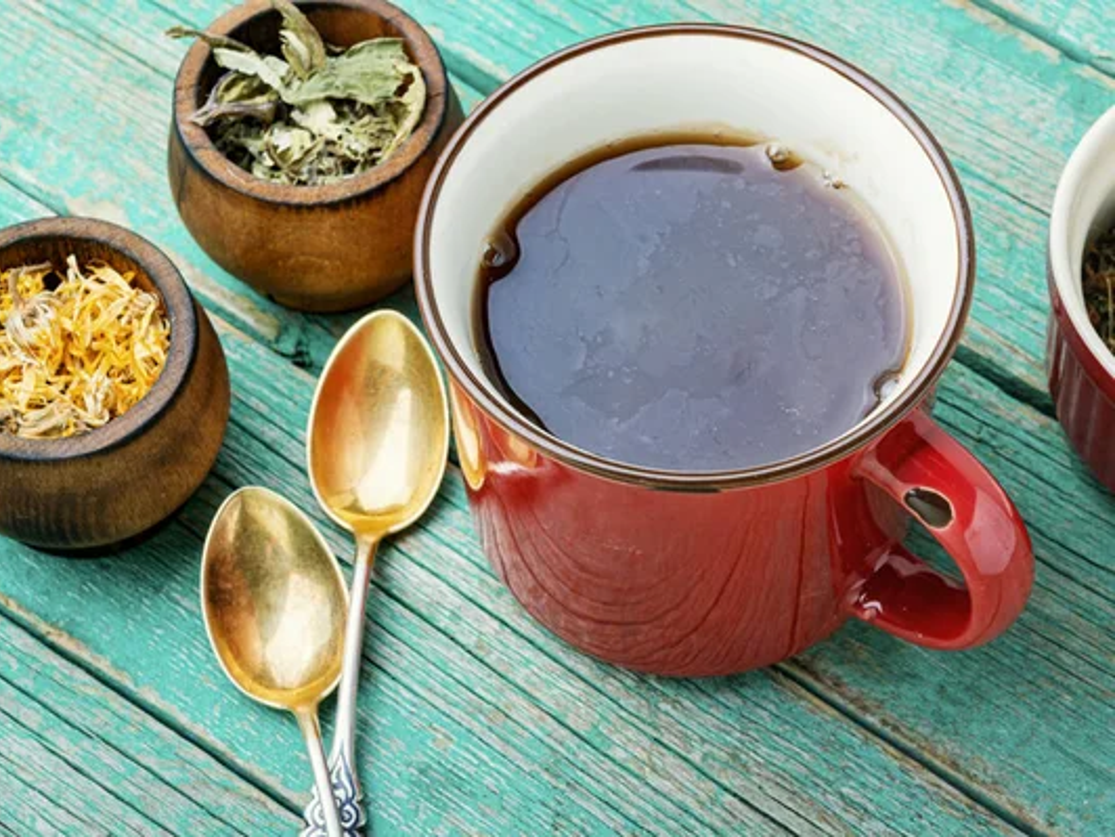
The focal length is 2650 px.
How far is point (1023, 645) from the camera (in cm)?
47.0
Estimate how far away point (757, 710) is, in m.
0.467
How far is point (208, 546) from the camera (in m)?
0.477
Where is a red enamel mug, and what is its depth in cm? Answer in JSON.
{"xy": [724, 523], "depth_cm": 41.5}
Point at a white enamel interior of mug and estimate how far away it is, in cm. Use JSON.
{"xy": [696, 101], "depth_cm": 45.7}
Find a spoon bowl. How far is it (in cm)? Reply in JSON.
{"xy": [378, 428], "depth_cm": 49.1}
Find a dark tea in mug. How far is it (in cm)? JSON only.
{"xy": [692, 305], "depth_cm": 43.8}
